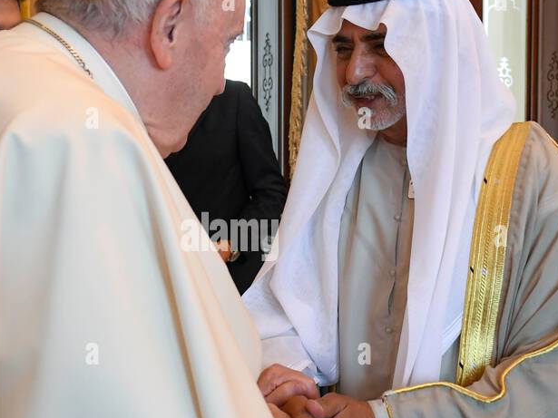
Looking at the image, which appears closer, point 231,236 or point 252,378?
point 252,378

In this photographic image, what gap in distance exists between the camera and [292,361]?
196 centimetres

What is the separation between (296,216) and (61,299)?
125 centimetres

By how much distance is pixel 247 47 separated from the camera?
5175mm

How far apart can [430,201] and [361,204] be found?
26 centimetres

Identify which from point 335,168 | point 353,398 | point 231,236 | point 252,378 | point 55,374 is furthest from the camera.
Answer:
point 231,236

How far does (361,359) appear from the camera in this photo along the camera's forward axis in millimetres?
1974

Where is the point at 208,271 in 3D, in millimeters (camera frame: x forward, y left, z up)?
(1102, 90, -79)

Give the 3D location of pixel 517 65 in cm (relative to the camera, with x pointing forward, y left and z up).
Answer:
(613, -161, 96)

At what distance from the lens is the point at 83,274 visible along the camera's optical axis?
0.89 m

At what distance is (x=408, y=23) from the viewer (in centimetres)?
200

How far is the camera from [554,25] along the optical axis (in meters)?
6.07

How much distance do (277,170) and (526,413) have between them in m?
2.23

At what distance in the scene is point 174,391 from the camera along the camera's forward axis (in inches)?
36.3

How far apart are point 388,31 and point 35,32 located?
101 centimetres

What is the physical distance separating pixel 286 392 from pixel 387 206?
1.84 ft

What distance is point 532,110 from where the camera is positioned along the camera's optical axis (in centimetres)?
616

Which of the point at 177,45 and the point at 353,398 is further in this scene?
the point at 353,398

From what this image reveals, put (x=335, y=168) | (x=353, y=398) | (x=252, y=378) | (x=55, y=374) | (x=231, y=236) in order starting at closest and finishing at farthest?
1. (x=55, y=374)
2. (x=252, y=378)
3. (x=353, y=398)
4. (x=335, y=168)
5. (x=231, y=236)

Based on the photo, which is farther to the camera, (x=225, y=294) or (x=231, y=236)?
(x=231, y=236)

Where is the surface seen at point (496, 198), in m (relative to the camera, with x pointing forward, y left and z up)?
(1.83, -0.44, 0.02)

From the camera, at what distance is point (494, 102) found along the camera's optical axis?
1991mm

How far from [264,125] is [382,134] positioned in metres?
1.70
